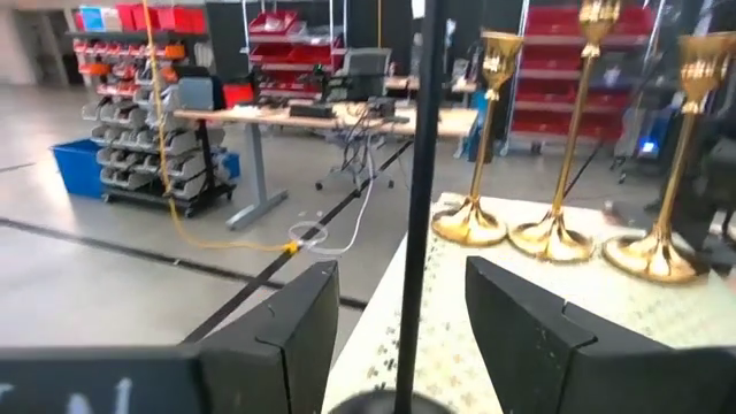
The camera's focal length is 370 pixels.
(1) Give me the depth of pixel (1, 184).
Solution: 10.4 ft
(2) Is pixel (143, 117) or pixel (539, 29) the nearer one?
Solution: Pixel (143, 117)
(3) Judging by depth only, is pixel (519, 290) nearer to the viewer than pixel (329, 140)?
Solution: Yes
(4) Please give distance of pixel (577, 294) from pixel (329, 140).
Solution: 14.7 ft
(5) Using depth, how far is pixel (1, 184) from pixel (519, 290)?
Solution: 14.6 ft
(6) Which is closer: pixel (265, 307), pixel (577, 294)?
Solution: Pixel (265, 307)
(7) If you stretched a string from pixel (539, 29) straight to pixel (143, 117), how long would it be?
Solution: 11.7 ft
